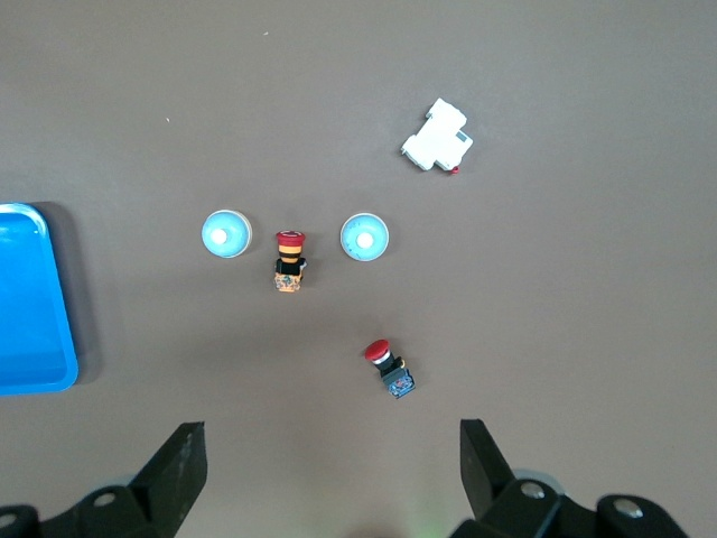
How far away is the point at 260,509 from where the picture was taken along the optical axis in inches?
26.43

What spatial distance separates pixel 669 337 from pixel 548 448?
0.235 meters

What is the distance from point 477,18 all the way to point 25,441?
0.878 m

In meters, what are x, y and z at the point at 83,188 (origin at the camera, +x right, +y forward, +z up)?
(-0.375, 0.580, 0.111)

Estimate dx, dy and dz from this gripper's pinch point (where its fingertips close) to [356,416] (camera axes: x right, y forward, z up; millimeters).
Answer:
(4, 475, -155)

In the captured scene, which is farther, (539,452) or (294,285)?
(539,452)

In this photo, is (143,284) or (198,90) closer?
(198,90)

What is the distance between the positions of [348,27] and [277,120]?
0.476 feet

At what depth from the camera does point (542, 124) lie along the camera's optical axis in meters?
0.555

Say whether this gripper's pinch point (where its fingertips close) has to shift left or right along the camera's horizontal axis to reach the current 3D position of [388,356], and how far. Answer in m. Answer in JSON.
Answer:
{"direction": "right", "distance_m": 0.048}

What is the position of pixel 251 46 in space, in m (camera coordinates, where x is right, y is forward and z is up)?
(-0.138, 0.542, 0.283)

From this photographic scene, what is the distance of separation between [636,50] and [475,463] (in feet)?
2.000

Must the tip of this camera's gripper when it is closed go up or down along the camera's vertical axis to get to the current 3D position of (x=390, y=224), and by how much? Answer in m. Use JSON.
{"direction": "up", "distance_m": 0.122}

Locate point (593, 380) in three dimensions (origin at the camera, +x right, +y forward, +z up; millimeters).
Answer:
(335, 622, -159)

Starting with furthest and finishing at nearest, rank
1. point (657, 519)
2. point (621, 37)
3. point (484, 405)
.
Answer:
point (484, 405)
point (621, 37)
point (657, 519)

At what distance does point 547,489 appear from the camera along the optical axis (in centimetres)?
10.3

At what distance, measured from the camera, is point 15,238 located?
23.25 inches

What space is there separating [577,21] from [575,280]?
32.9cm

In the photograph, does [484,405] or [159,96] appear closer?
[159,96]

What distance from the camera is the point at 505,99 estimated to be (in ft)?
1.803

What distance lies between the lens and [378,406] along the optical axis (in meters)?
0.635

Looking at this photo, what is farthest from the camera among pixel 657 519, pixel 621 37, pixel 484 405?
pixel 484 405

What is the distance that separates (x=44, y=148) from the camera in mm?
570

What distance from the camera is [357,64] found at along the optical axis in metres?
0.545

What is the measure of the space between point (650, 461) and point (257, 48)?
2.646 feet

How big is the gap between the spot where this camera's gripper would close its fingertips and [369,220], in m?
0.412

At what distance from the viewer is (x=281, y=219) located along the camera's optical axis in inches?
23.04
